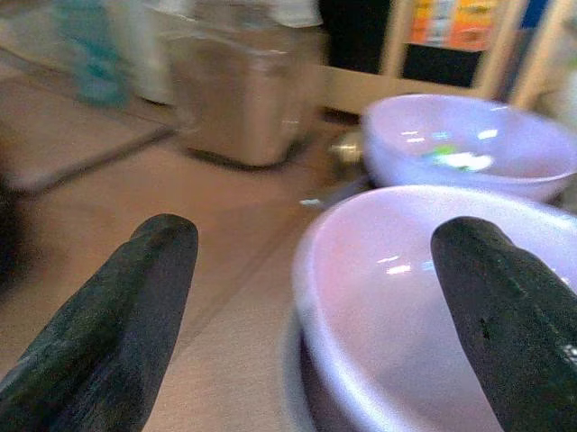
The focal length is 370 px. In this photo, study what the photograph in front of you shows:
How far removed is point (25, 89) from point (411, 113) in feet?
1.573

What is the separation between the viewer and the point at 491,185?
200mm

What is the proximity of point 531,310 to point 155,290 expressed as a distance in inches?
2.76

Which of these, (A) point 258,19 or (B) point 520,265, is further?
(A) point 258,19

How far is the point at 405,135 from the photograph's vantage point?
0.288 metres

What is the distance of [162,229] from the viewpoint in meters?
0.088

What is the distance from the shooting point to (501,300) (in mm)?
70

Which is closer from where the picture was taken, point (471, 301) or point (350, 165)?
point (471, 301)

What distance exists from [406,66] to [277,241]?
216 millimetres

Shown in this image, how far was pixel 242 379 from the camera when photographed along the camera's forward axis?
0.560 ft

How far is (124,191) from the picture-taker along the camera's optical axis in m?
0.295

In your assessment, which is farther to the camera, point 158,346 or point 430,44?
point 430,44

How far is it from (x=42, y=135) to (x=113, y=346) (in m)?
0.398

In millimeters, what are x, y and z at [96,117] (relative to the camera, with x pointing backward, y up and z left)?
(-410, 111, 220)

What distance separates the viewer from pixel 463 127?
0.299 meters

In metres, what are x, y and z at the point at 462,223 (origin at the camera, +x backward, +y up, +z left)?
(-0.093, -0.002, -0.045)

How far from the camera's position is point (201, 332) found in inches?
7.53

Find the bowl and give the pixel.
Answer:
(397, 298)
